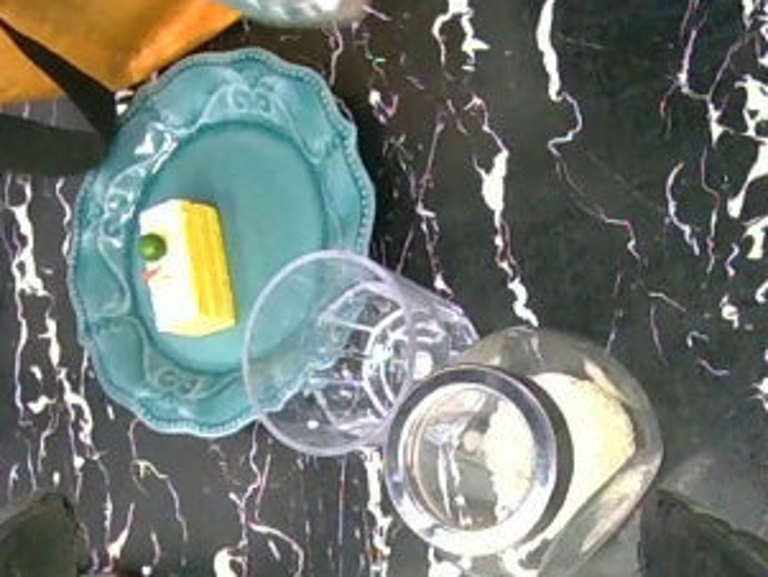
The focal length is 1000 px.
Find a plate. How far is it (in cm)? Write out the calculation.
Location: (241, 134)
Edges: (105, 390), (315, 76)
Apparent span = √((315 − 105)² + (390 − 76)²) = 378 px
Real span ≈ 20.6 cm
Distance from the camera = focal length × real span / apparent span = 1000 × 20.6 / 378 = 54.5 cm
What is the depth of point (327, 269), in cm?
42.2
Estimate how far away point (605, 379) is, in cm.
38.2
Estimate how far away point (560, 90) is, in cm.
45.8
